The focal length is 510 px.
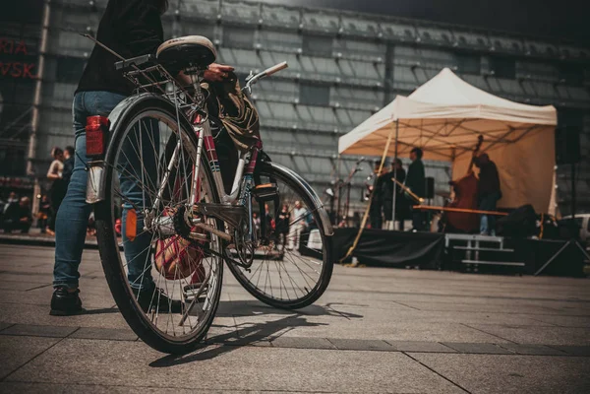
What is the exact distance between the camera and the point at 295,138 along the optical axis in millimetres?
44625

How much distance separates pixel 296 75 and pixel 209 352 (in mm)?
44577

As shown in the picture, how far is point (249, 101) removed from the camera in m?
3.00

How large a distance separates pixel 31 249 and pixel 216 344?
6388mm

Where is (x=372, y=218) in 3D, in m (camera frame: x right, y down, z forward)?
(1.90, 0.52, 12.50)

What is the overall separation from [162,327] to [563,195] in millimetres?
50098

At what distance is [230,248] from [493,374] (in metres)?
1.40

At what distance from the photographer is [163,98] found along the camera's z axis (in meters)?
2.00

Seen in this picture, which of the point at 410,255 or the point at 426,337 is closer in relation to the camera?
the point at 426,337

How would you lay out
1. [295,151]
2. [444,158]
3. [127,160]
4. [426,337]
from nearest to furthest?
[127,160] < [426,337] < [444,158] < [295,151]

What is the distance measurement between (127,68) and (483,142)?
1137 centimetres

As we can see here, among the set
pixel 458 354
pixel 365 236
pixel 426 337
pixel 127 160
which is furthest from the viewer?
pixel 365 236

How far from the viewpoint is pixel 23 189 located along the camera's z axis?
143 ft

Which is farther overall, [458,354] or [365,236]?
[365,236]

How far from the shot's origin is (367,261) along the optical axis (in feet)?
29.6

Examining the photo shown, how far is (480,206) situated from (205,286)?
362 inches

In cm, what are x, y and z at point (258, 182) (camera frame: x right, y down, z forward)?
(-22, -8, 299)

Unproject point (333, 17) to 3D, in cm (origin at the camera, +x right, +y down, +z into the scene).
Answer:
(358, -1652, 4681)

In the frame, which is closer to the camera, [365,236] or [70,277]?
[70,277]

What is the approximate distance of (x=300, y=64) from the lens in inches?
1794

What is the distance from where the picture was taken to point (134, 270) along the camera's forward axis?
2.17 m

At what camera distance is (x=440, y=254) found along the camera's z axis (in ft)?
29.9

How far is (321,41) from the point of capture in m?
46.5
